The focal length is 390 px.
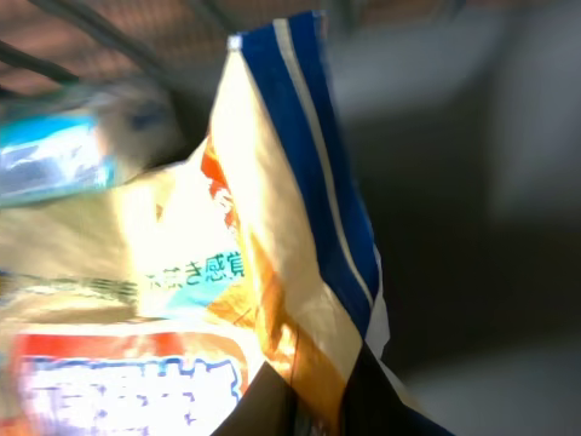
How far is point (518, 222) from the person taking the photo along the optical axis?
0.138 m

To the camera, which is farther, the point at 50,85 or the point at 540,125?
the point at 50,85

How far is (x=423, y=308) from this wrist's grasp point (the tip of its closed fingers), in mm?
73

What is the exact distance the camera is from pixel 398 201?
0.484 ft

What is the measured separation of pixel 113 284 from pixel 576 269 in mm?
172

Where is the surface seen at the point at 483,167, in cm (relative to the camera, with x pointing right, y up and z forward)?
(7.0, 1.8, 13.8)

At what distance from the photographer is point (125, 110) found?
141mm

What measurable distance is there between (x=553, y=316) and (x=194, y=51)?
0.534 feet

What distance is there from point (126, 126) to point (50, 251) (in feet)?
0.191

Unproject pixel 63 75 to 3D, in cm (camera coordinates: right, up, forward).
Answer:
(-8.3, 5.2, 14.8)

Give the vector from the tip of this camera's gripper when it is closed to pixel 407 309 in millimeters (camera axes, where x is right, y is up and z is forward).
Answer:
(41, -2, 57)

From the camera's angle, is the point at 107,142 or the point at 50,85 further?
the point at 50,85

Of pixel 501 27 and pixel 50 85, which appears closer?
pixel 501 27

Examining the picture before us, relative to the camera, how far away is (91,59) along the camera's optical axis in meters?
0.140

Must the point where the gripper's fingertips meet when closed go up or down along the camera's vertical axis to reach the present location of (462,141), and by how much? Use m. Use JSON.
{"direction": "up", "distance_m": 0.062}

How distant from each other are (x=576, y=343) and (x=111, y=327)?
17.2cm

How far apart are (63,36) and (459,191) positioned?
0.462ft

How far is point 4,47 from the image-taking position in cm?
12.7

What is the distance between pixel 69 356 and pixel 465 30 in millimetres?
187

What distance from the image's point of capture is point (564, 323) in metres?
0.138

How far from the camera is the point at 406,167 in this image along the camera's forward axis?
0.145m

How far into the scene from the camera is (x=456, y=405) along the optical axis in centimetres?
15.1

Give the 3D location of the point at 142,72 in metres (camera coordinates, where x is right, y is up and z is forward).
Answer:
(-0.056, 0.055, 0.151)

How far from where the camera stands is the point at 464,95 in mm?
136

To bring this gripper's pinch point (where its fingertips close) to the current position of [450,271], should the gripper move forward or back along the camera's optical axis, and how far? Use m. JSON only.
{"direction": "forward", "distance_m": 0.051}
